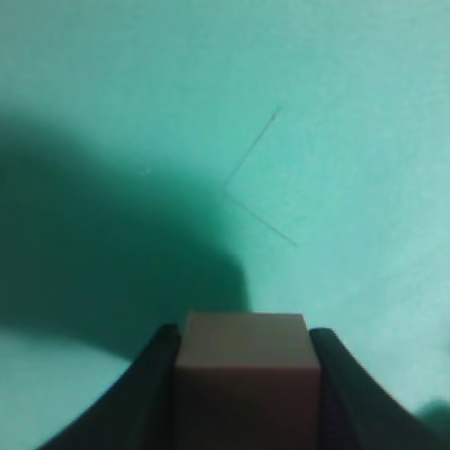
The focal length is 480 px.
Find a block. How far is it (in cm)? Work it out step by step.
Location: (246, 366)
Edges: (175, 392), (318, 392)
Span in the image = 318 - 175 = 143 px
True span ~ 3.0 cm
Depth = focal length * true span / span in the image = 480 * 3.0 / 143 = 10.1 cm
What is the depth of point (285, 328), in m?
0.117
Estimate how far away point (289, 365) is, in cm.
10.0
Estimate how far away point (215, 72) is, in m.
0.137
